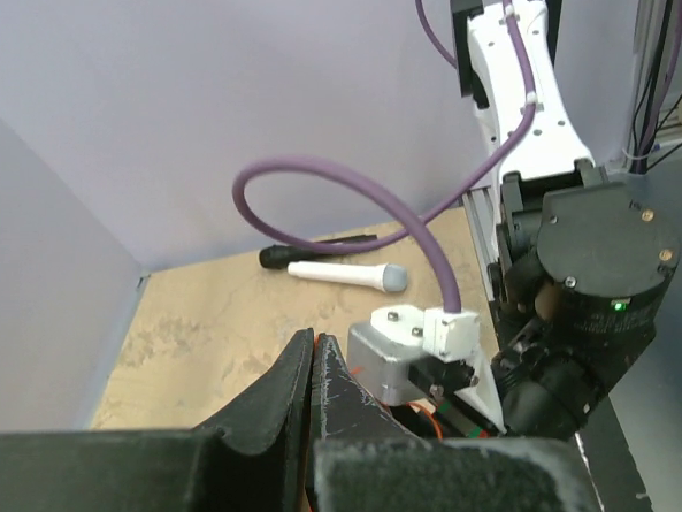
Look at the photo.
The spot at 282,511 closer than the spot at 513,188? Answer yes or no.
Yes

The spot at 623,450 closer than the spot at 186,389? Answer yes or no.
Yes

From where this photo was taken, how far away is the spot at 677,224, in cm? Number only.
67.5

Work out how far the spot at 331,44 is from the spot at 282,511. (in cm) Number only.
71.6

